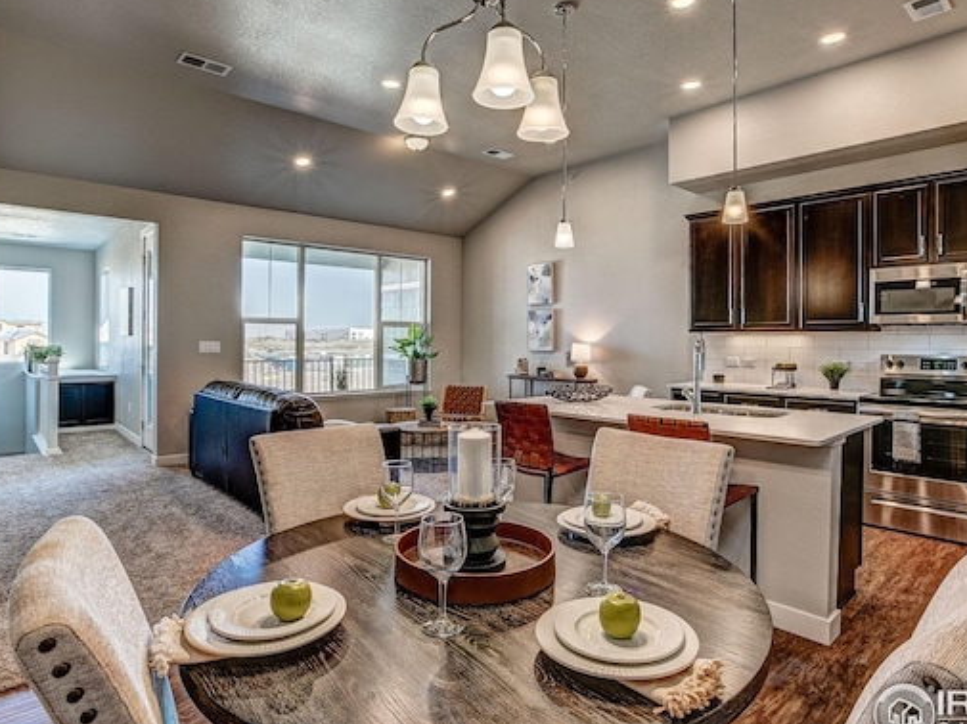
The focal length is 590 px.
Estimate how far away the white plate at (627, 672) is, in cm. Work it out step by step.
Endpoints: (535, 637), (699, 652)
True span ~ 26.9 cm
Apparent span = sqrt((699 - 535)**2 + (652 - 637)**2) = 165 px
Depth = focal length * true span / apparent span = 590 * 26.9 / 165 = 96.2 cm
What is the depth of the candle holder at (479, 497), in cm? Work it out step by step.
Endpoints: (473, 424), (476, 570)
True span ~ 33.3 cm
Apparent span = sqrt((476 - 473)**2 + (570 - 424)**2) = 146 px
Depth = focal length * true span / apparent span = 590 * 33.3 / 146 = 134.6 cm
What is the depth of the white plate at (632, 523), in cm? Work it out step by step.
Endpoints: (555, 519), (658, 523)
True span ~ 28.6 cm
Apparent span = sqrt((658 - 555)**2 + (523 - 519)**2) = 103 px
Depth = focal length * true span / apparent span = 590 * 28.6 / 103 = 163.8 cm
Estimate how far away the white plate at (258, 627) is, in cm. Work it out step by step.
Endpoints: (182, 629), (347, 609)
True span ~ 28.8 cm
Apparent span = sqrt((347 - 182)**2 + (629 - 609)**2) = 166 px
Depth = focal length * true span / apparent span = 590 * 28.8 / 166 = 102.4 cm
